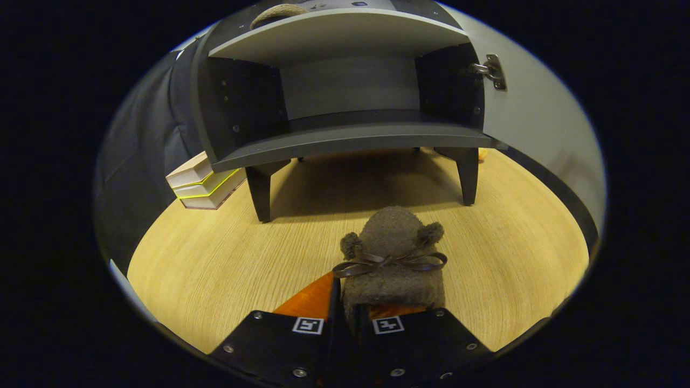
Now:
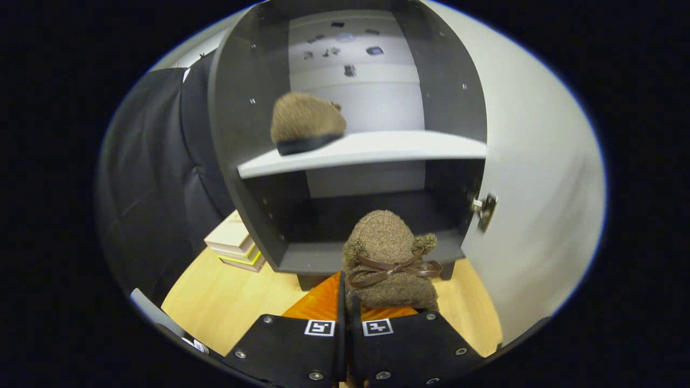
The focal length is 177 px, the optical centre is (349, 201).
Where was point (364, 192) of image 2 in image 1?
[350, 108]
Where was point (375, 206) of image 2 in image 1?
[363, 114]
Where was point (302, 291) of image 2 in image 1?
[260, 225]
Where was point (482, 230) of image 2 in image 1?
[502, 90]
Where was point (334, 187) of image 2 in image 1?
[315, 105]
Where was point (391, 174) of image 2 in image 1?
[380, 88]
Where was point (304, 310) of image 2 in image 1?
on the gripper
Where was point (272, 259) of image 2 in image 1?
[218, 152]
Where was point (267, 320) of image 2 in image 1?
on the gripper
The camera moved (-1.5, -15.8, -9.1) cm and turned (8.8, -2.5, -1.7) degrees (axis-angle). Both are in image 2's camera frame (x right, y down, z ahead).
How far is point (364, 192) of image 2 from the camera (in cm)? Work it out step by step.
In image 1: (350, 108)
Lens distortion: too large to triangulate
Depth by eye: about 47.9 cm
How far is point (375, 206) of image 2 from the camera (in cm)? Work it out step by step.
In image 1: (363, 114)
Lens distortion: too large to triangulate
Depth by eye: about 41.6 cm
